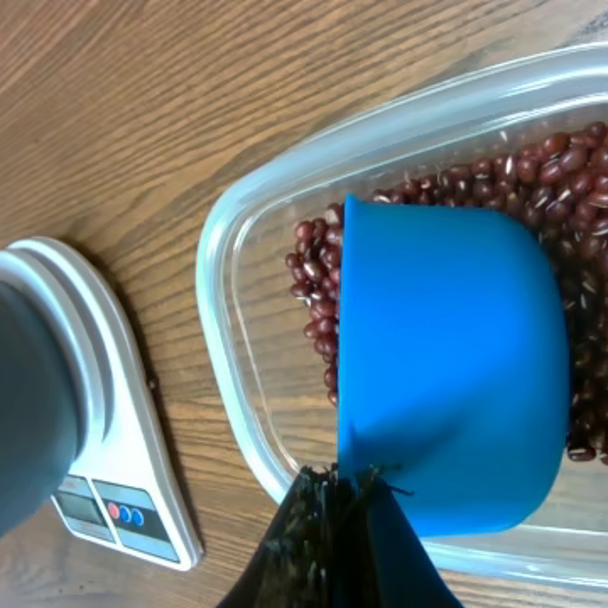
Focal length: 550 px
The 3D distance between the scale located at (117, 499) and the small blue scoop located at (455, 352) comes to 12.6 in.
